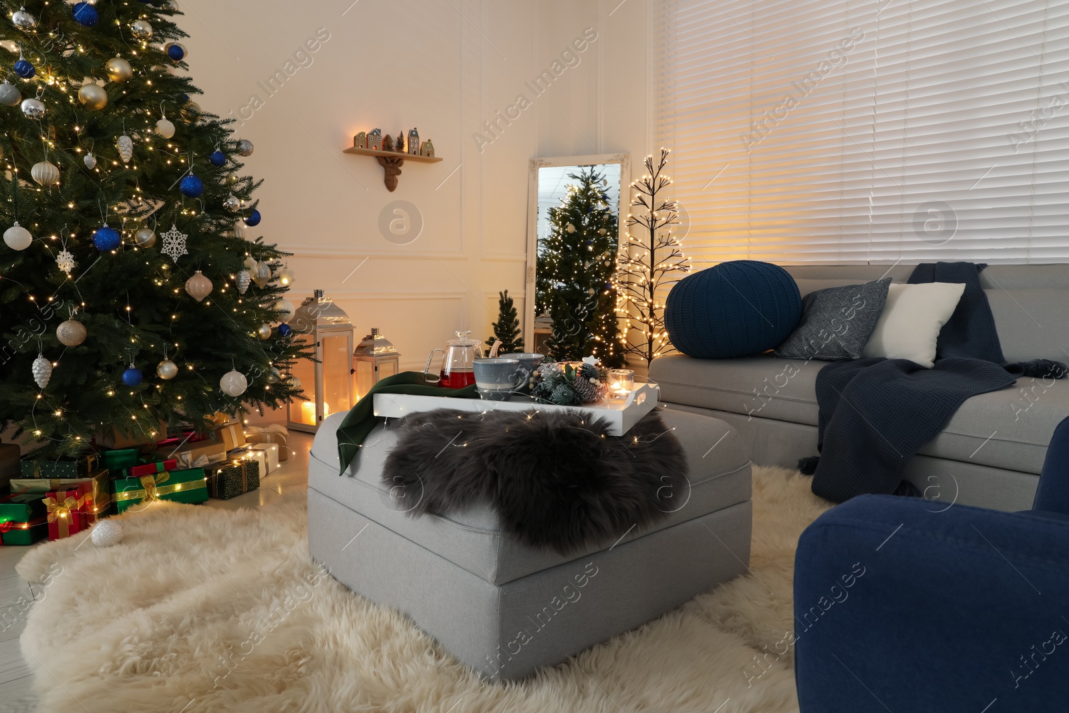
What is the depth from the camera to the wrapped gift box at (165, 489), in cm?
226.6
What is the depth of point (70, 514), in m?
2.02
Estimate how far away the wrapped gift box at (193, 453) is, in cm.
242.8
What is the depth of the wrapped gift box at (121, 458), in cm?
228.1
